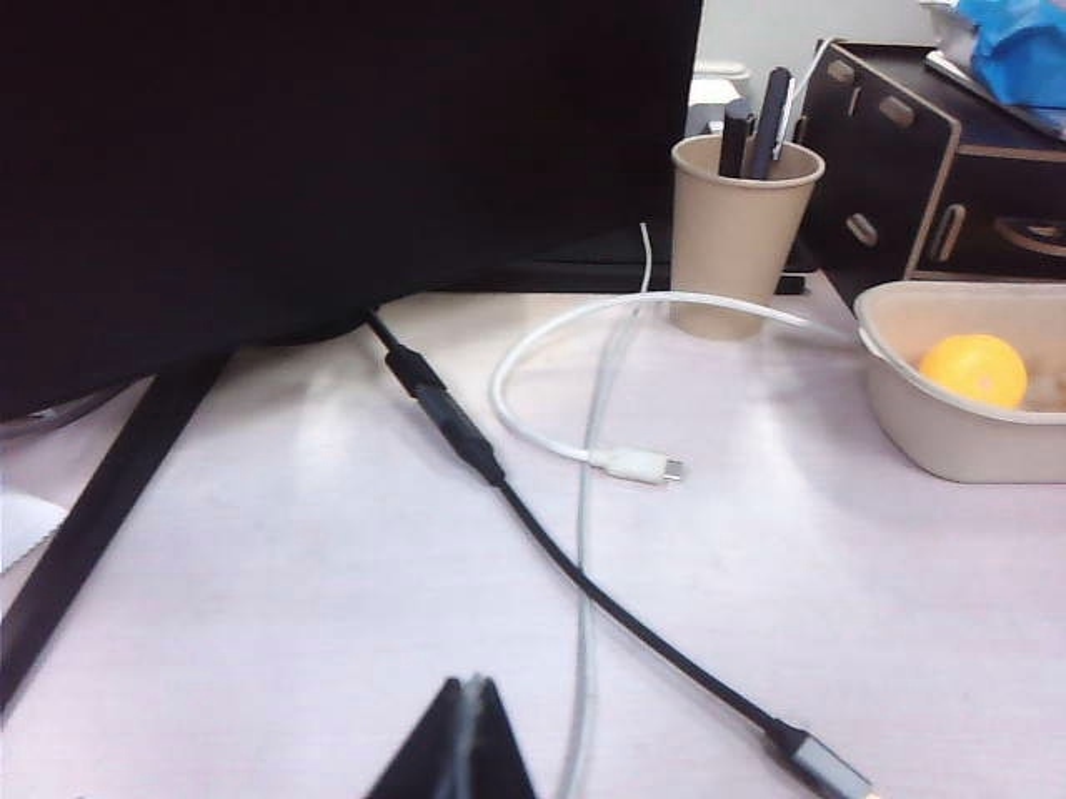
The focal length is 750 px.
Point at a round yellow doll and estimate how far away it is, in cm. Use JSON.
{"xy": [975, 370], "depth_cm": 33.3}
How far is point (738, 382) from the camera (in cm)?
38.6
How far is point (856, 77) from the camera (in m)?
0.445
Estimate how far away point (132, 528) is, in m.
0.292
